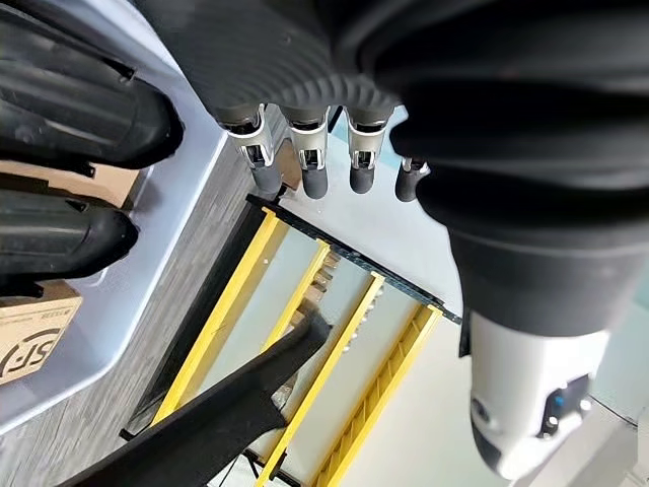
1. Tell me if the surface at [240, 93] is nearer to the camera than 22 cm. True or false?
true
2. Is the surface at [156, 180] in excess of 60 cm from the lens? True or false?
false
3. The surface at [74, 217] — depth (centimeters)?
41.2 cm
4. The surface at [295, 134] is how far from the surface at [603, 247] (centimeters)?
13.8 cm
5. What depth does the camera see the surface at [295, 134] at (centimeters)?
15.6 cm
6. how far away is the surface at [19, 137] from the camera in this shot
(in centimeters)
32.4 cm
